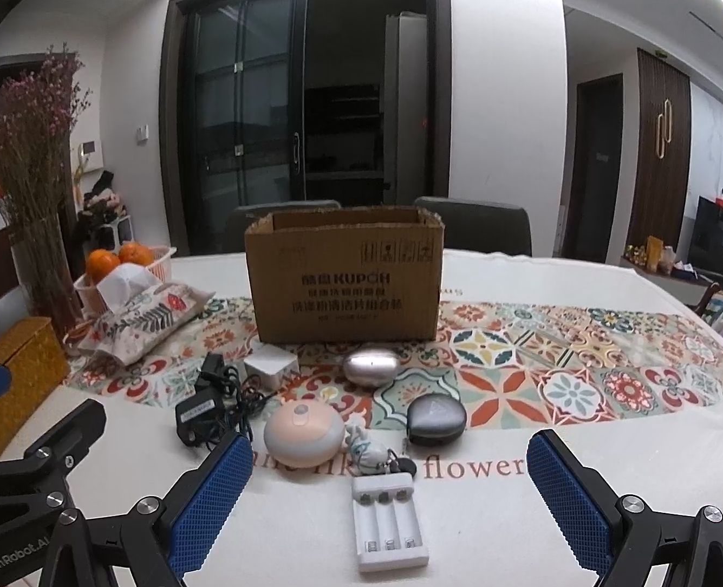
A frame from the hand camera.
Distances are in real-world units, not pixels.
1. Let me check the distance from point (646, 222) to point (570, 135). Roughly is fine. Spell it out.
five feet
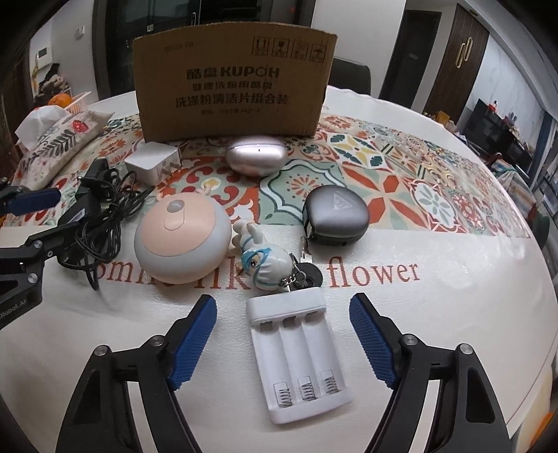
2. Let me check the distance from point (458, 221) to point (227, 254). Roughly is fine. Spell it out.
one foot
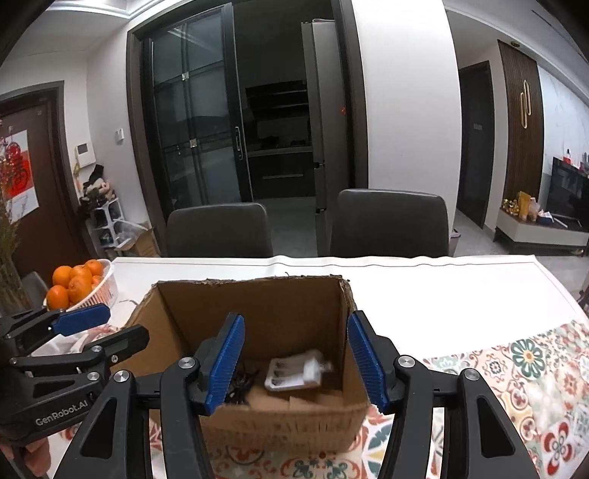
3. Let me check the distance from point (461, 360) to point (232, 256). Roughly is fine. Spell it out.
two feet
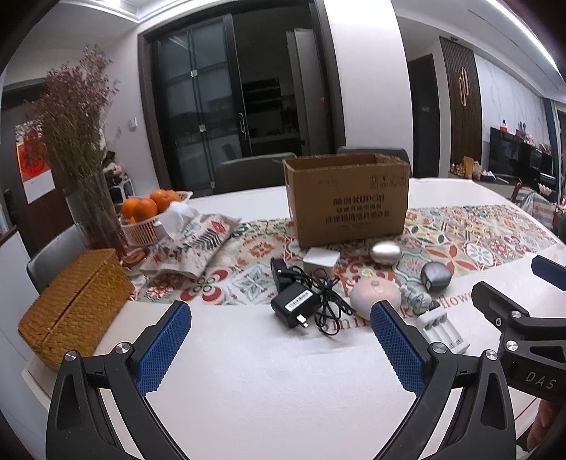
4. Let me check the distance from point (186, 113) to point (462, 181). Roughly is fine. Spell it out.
six feet
